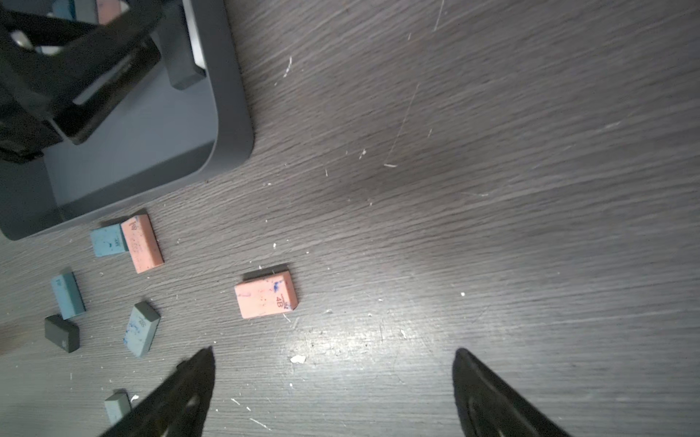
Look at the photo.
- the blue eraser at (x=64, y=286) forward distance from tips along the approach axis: 6 inches
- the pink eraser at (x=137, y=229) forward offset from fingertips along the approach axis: 5 inches
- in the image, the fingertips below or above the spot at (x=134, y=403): above
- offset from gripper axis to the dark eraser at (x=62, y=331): left: 13 inches / down: 6 inches
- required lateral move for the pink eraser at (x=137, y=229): left
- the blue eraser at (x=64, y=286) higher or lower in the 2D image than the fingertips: higher
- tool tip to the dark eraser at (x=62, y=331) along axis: 5 inches
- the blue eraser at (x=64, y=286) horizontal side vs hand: left
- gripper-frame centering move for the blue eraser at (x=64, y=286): left: 12 inches / down: 4 inches
